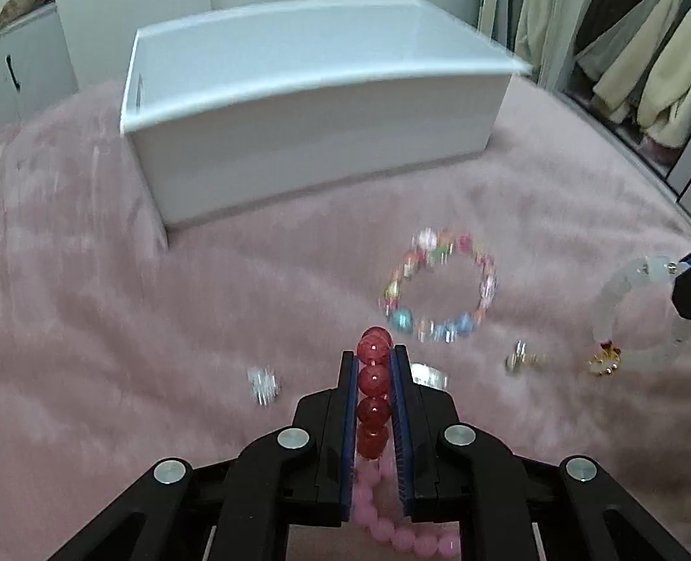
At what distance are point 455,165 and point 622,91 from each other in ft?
4.676

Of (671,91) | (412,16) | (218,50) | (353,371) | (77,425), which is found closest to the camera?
(353,371)

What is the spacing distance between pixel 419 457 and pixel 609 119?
1.770 meters

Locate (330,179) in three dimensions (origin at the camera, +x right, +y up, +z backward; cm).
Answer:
(-1.1, 7.4, -28.7)

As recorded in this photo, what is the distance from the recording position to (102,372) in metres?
0.204

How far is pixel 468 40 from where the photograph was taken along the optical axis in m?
0.297

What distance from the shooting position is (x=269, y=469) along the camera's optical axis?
0.072 meters

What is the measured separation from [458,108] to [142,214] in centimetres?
25.1

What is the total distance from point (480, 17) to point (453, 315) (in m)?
1.224

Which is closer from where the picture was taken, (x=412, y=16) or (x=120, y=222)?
(x=120, y=222)

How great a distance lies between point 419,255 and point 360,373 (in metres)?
0.149

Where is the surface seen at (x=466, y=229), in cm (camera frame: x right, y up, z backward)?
(8.6, 3.6, -27.2)

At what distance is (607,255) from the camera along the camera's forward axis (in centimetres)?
25.1

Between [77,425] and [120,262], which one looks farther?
[120,262]

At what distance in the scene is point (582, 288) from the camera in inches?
9.48

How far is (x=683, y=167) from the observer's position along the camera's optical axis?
1009mm

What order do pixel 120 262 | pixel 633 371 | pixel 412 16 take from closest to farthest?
pixel 633 371 → pixel 120 262 → pixel 412 16

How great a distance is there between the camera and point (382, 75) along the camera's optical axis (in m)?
0.216

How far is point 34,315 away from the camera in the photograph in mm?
217

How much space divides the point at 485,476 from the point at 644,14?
174.7cm

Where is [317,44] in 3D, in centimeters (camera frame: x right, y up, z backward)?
(-3.0, 23.1, -34.0)

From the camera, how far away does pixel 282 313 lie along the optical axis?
231 mm

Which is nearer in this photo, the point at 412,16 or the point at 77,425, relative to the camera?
the point at 77,425
